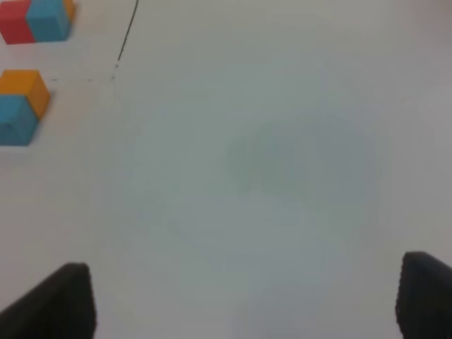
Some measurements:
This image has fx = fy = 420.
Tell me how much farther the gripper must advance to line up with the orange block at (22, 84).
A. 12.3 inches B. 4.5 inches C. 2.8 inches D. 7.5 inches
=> A. 12.3 inches
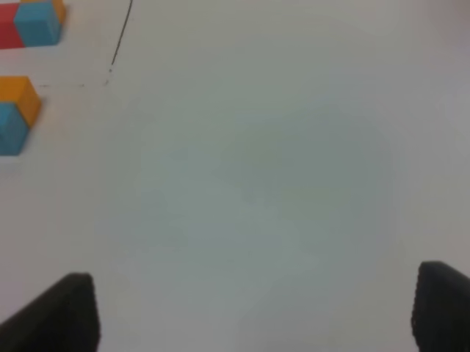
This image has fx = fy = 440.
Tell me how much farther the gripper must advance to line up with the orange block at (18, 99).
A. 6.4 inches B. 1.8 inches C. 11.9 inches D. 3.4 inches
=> C. 11.9 inches
